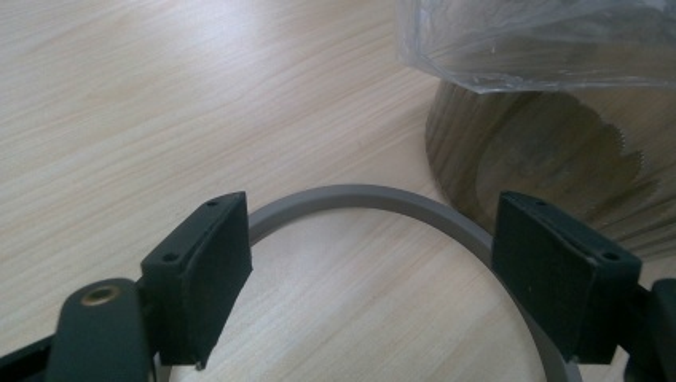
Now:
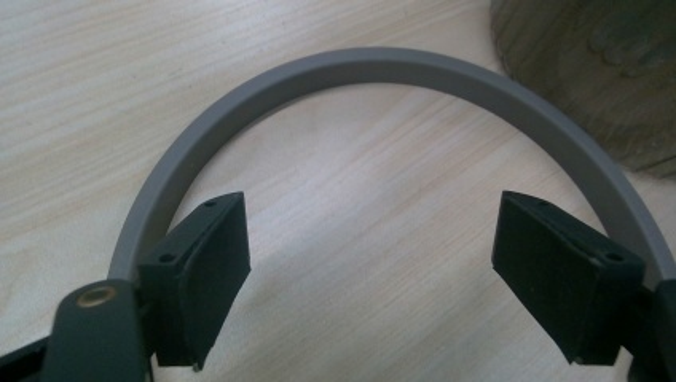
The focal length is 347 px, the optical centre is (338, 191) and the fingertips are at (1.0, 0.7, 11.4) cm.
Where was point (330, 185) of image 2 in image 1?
[303, 299]
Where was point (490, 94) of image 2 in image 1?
[425, 213]
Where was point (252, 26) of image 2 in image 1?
[239, 168]
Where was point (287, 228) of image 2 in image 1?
[271, 338]
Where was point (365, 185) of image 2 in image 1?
[331, 296]
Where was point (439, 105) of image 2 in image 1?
[387, 223]
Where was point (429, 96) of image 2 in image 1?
[379, 216]
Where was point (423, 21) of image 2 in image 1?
[373, 150]
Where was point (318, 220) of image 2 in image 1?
[294, 329]
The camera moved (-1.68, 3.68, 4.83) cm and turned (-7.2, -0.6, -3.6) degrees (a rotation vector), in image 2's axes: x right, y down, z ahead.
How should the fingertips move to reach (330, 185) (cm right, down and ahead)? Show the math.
In image 1: (303, 299)
Lens distortion: small
With the camera's turn undone = (303, 299) rotated by (7.2, 0.6, 3.6) degrees = (302, 250)
Shift in y = 250 − 185 = 65 px
Pixels from centre = 250 − 191 = 59 px
Depth = (focal length × move down − pixels from centre × move ahead) / shift = (347 × 3.68 − 59 × 4.83) / 65 = (1276.96 − 284.97) / 65 = 991.99 / 65 = 15.3 cm
Right of the camera = (x − centre x) × depth / focal length = (330 − 338) × 15.3 / 347 = -0.4 cm
Down from the camera = (y − centre y) × depth / focal length = (185 − 191) × 15.3 / 347 = -0.3 cm
From the fingertips = (right, down, depth) − fingertips = (-0.4, -0.3, 15.3) − (1.0, 0.7, 11.4) = (-1.4, -1.0, 3.9) cm
Between the fingers? no
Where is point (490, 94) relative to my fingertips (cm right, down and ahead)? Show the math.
In image 1: (425, 213)
Lens distortion: small
With the camera's turn undone = (425, 213) rotated by (7.2, 0.6, 3.6) degrees = (429, 175)
Shift in y = 175 − 94 = 81 px
Pixels from centre = 175 − 191 = -16 px
Depth = (focal length × move down − pixels from centre × move ahead) / shift = (347 × 3.68 − (-16) × 4.83) / 81 = (1276.96 − (-77.28)) / 81 = 1354.24 / 81 = 16.7 cm
Right of the camera = (x − centre x) × depth / focal length = (490 − 338) × 16.7 / 347 = 7.3 cm
Down from the camera = (y − centre y) × depth / focal length = (94 − 191) × 16.7 / 347 = -4.7 cm
From the fingertips = (right, down, depth) − fingertips = (7.3, -4.7, 16.7) − (1.0, 0.7, 11.4) = (6.3, -5.4, 5.3) cm
Between the fingers? no
